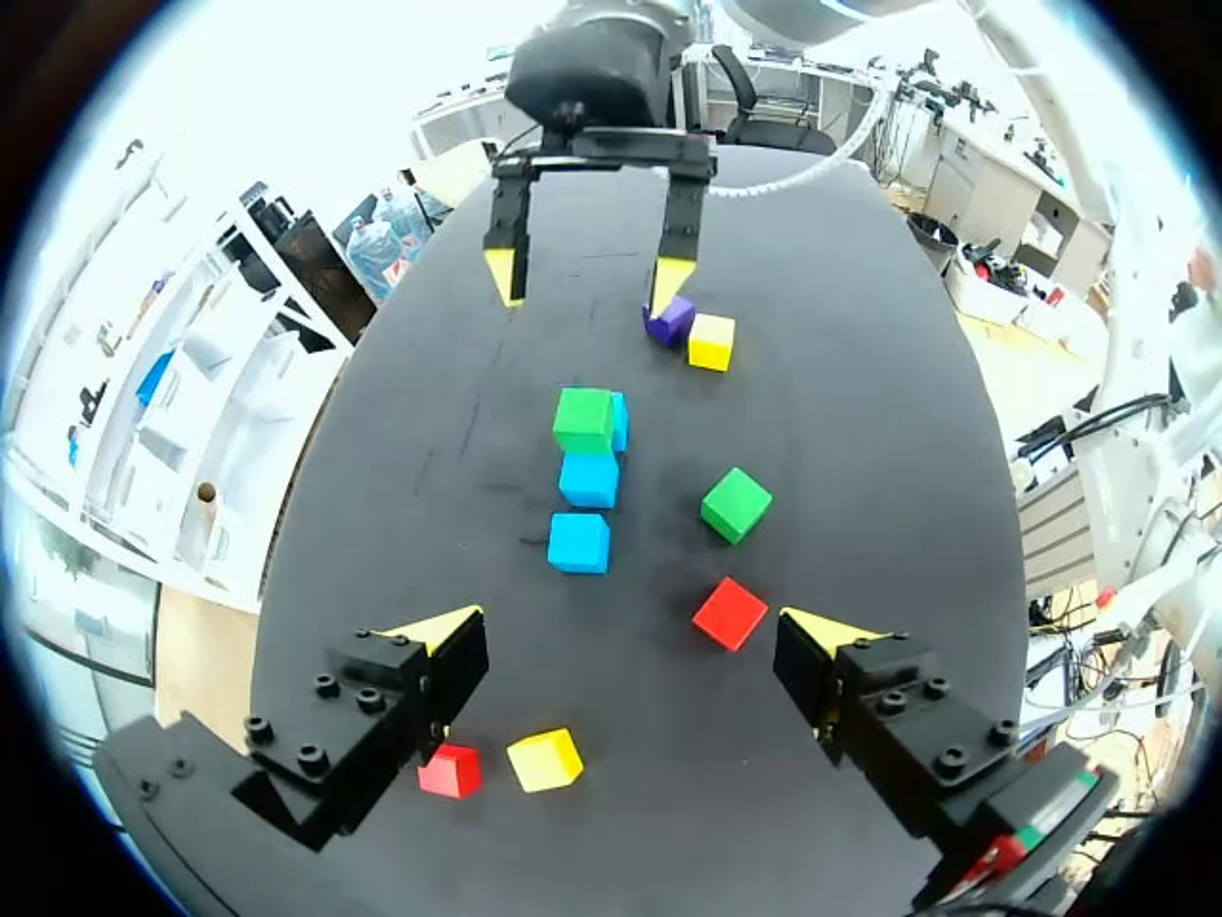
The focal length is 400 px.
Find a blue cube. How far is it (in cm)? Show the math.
Location: (579, 545)
Endpoints: (548, 544), (608, 544)
Apparent size = 608 - 548 = 60 px
Real size ≈ 3.5 cm
Distance = focal length * real size / apparent size = 400 * 3.5 / 60 = 23.3 cm
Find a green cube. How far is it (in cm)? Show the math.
Location: (736, 505)
Endpoints: (714, 486), (755, 523)
Apparent size = sqrt((755 - 714)^2 + (523 - 486)^2) = 55 px
Real size ≈ 3.2 cm
Distance = focal length * real size / apparent size = 400 * 3.2 / 55 = 23.3 cm
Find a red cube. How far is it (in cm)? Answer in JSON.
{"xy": [732, 612], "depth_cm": 20.1}
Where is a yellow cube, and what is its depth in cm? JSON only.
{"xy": [545, 759], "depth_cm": 17.4}
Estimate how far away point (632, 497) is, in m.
0.268
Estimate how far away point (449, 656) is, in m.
0.076
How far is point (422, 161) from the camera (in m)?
1.069
